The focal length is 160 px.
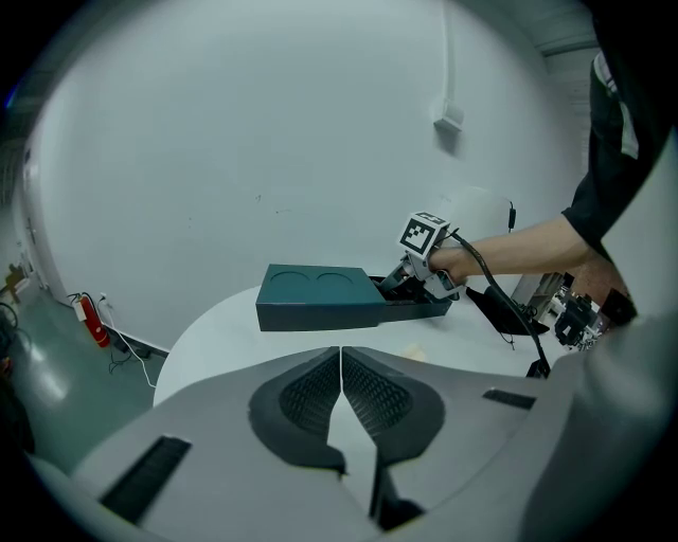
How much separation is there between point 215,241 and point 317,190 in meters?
0.367

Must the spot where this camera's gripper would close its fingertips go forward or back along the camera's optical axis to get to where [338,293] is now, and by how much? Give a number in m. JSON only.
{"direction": "forward", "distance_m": 0.205}

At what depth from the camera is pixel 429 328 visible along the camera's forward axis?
351mm

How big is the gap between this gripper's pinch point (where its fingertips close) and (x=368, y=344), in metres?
0.212

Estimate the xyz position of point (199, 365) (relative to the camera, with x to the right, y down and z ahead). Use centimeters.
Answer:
(-21.9, 15.1, 18.6)

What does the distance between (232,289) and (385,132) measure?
71.6cm

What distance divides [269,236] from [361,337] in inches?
15.20

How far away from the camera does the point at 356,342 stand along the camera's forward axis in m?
0.296

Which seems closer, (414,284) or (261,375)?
(261,375)

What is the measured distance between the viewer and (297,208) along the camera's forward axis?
0.439 metres

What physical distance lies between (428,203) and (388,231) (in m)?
0.170

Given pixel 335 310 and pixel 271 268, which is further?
pixel 271 268

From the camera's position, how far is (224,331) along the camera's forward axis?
258 mm

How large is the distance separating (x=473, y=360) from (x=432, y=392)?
372 mm

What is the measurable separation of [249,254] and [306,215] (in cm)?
22.7

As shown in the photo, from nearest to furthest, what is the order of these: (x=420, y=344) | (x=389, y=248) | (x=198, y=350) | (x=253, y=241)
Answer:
1. (x=198, y=350)
2. (x=420, y=344)
3. (x=253, y=241)
4. (x=389, y=248)

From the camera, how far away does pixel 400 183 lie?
1.417ft

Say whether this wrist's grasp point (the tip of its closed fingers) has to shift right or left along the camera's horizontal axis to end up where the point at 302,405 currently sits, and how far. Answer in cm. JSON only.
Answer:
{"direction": "left", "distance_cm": 2.4}

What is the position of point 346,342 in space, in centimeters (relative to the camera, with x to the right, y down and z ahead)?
(1.9, 13.8, 29.3)

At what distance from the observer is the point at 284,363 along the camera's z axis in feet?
0.254

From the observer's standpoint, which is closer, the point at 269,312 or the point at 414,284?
the point at 269,312

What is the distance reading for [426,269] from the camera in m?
0.271

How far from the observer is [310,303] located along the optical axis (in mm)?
276

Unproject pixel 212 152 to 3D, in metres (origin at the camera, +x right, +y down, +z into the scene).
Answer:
(-0.358, -0.342, 0.326)

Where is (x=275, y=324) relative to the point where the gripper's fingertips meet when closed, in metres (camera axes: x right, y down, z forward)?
(-0.122, 0.046, 0.170)

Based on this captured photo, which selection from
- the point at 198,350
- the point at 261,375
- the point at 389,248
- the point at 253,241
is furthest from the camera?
the point at 389,248

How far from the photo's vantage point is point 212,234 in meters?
0.434
